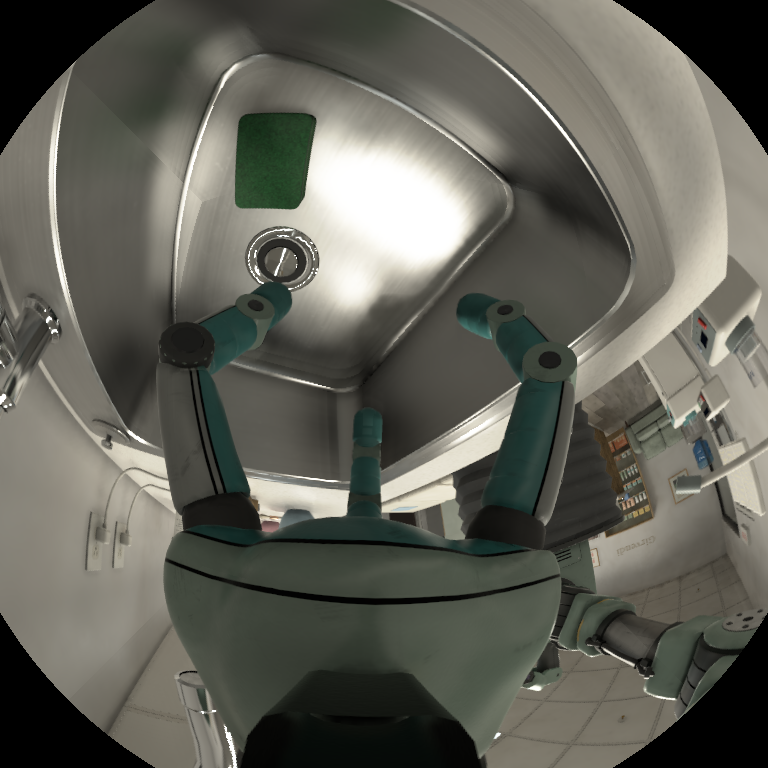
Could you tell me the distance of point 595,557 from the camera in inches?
129.00

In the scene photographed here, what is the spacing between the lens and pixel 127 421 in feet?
0.77

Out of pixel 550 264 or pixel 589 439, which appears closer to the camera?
pixel 550 264

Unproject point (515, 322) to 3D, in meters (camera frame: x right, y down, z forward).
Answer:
(0.047, -0.022, 0.087)

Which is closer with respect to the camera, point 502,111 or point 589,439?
point 502,111

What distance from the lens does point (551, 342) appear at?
0.239ft

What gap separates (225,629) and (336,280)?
0.33 m

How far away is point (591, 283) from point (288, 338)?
15.00 inches

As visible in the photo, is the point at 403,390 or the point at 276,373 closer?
the point at 403,390

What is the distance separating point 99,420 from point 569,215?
0.56 m

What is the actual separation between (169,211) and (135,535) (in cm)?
80.9

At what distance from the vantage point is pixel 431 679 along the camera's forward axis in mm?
17

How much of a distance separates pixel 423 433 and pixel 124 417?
1.272 feet

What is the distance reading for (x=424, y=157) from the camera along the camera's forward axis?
0.20 meters

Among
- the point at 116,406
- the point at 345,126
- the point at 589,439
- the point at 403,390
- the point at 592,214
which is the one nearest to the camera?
the point at 592,214

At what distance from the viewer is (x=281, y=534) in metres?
0.03

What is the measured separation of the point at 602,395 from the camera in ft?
7.61

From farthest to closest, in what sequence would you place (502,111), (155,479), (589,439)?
(589,439) > (155,479) > (502,111)

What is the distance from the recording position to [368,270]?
304 millimetres

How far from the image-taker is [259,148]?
5.84 inches

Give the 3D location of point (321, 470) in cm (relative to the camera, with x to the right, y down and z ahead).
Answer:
(-10.0, 13.9, 41.0)

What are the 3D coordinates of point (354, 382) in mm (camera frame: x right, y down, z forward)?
(-53, -3, 485)

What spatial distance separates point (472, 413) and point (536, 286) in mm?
143
